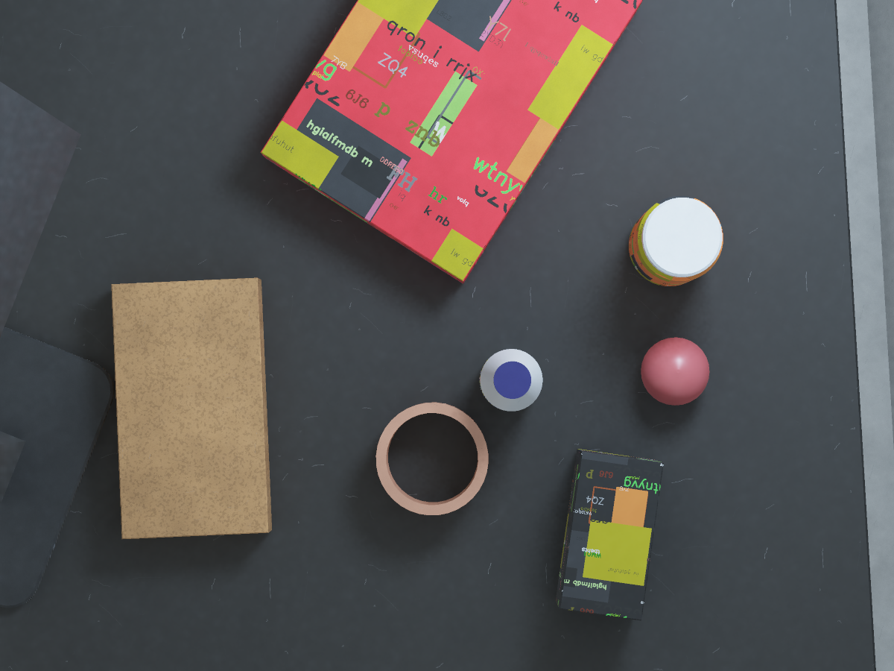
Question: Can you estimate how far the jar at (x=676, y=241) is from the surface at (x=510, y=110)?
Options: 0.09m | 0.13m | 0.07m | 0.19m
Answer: 0.19m

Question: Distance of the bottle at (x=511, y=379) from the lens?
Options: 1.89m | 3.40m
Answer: 1.89m

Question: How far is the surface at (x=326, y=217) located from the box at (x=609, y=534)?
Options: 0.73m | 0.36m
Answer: 0.36m

